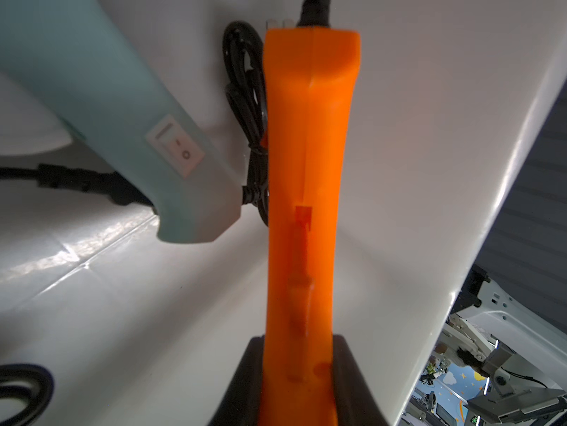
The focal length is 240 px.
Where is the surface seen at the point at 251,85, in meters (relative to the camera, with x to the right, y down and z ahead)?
(-0.016, -0.059, 0.119)

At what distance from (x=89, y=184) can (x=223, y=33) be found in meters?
0.082

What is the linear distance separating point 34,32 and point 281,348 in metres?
0.089

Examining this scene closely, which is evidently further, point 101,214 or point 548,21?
point 101,214

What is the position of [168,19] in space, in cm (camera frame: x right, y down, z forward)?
(-4.5, -7.0, 9.5)

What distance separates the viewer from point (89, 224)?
104 mm

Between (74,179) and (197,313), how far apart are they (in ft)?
0.349

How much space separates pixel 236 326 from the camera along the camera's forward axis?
17.0cm

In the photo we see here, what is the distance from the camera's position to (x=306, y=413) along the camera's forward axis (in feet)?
0.206

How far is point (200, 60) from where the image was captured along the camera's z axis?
10.9cm

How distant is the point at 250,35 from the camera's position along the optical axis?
105 millimetres

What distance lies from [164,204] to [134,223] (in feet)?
0.167

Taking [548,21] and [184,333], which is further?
[184,333]

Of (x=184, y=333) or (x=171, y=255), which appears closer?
(x=171, y=255)

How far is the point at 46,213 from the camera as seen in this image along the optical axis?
93 millimetres

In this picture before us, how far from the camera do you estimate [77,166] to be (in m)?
0.093

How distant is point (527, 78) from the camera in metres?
0.076
